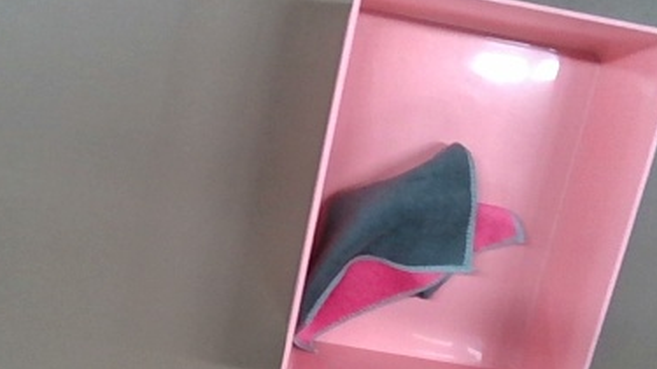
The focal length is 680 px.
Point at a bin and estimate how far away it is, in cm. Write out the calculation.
Pixel: (633, 168)
Endpoints: (317, 179), (626, 242)
Size in the image = √((626 - 317)² + (242 - 179)²) = 315 px
Actual size ≈ 25.2 cm
Distance = focal length · actual size / size in the image = 680 · 25.2 / 315 = 54.4 cm
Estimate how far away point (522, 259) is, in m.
0.62
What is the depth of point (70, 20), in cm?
56.7
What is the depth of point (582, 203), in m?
0.58
